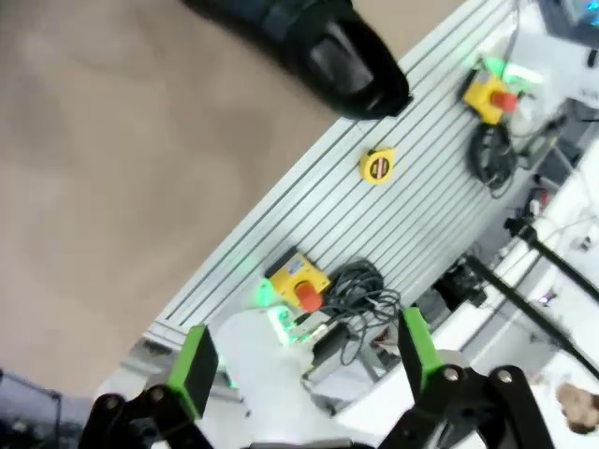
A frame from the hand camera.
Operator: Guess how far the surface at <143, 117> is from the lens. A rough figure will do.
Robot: about 27 centimetres
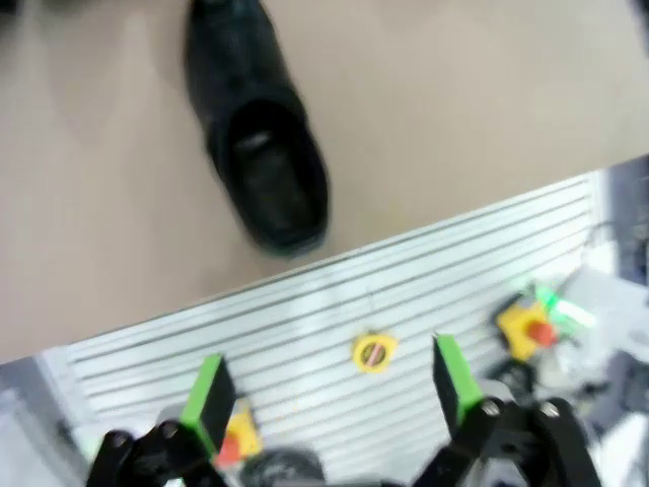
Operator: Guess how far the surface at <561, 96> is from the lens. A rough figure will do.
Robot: about 39 centimetres
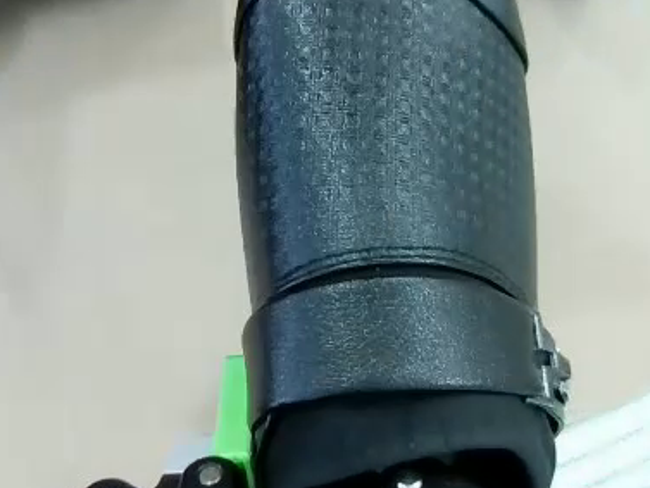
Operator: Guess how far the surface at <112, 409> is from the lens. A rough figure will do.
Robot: about 36 centimetres
